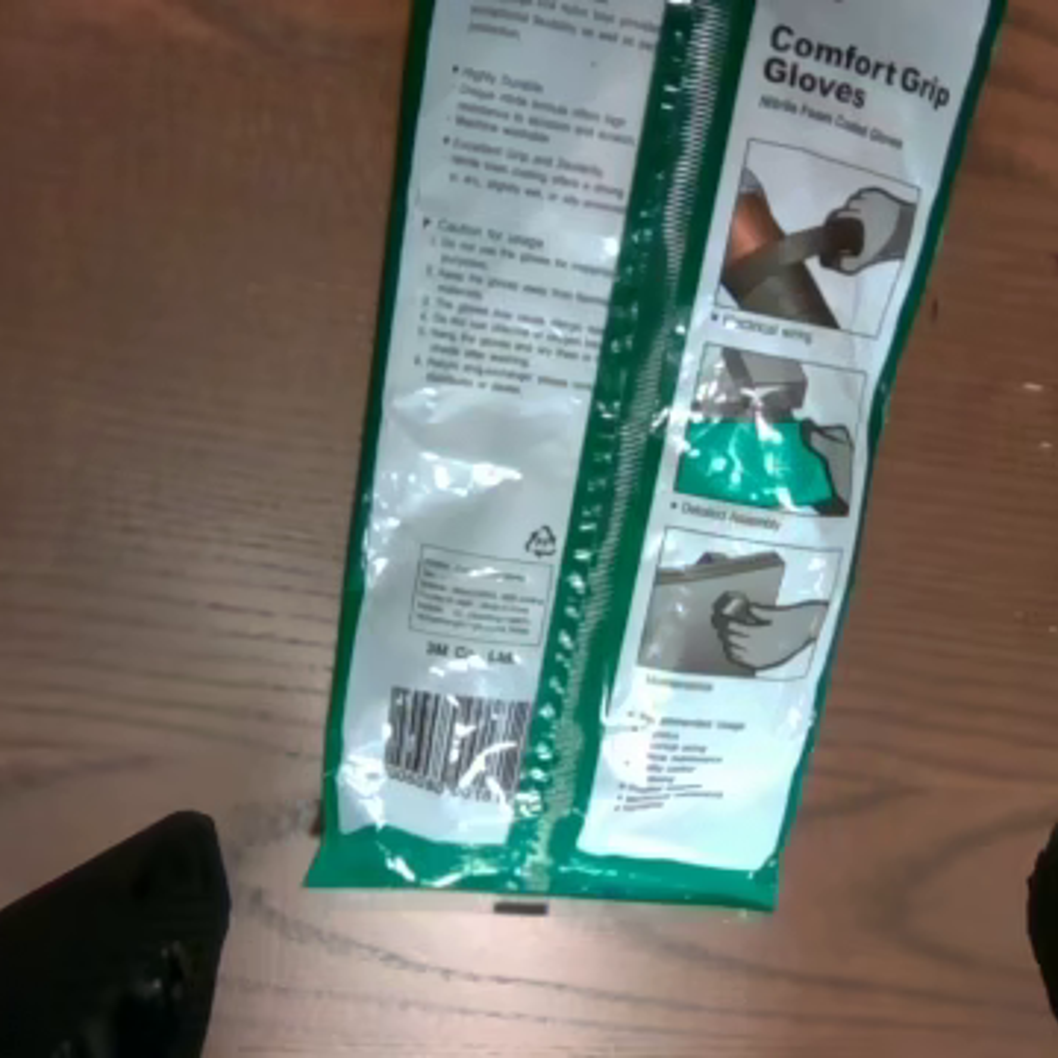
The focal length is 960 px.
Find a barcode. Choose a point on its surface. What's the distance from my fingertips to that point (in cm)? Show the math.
Where the fingertips would meet: at (612, 868), depth ≈ 9.5 cm
Barcode: at (454, 733), depth ≈ 25.4 cm
Forward = object depth - fingertip depth = 25.4 - 9.5 = 15.9 cm
Right of the fingertips ≈ -4.4 cm
Down from the fingertips ≈ 2.0 cm
Total distance = √(forward² + right² + down²) = √(15.9² + (-4.4)² + 2.0²) = 16.6 cm
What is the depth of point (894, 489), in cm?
27.0
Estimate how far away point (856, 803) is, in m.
0.298
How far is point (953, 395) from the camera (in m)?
0.265
